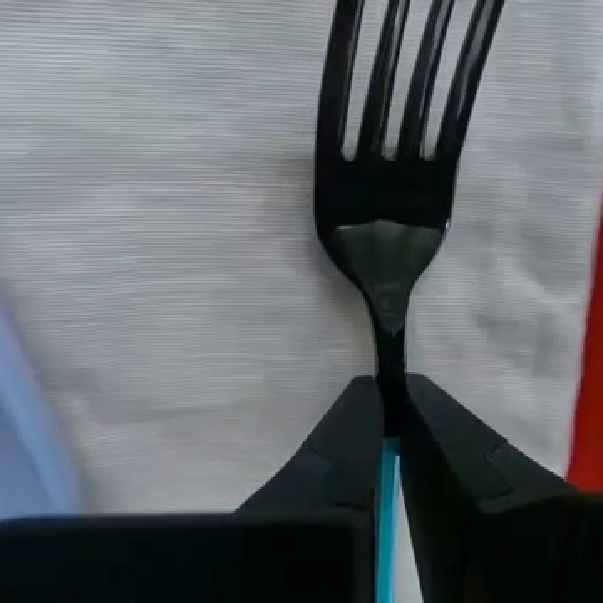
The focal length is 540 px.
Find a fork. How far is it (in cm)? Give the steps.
Position in the image: (384, 195)
Endpoints: (316, 187), (449, 219)
Span in pixels = sqrt((449 - 316)^2 + (219 - 187)^2) = 137 px
Actual span ≈ 2.5 cm
Distance = focal length * actual span / span in pixels = 540 * 2.5 / 137 = 9.9 cm
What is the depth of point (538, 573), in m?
0.04
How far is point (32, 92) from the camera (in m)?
0.10
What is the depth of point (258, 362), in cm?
10.7
